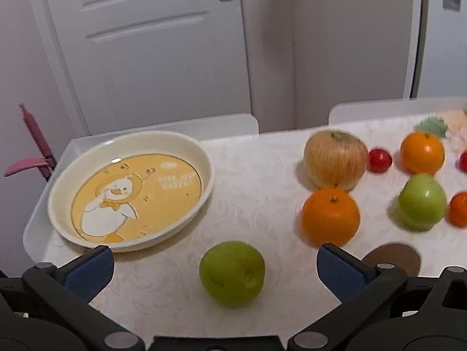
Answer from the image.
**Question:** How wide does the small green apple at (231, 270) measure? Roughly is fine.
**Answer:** 0.05 m.

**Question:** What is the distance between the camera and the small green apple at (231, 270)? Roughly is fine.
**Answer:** 0.24 m.

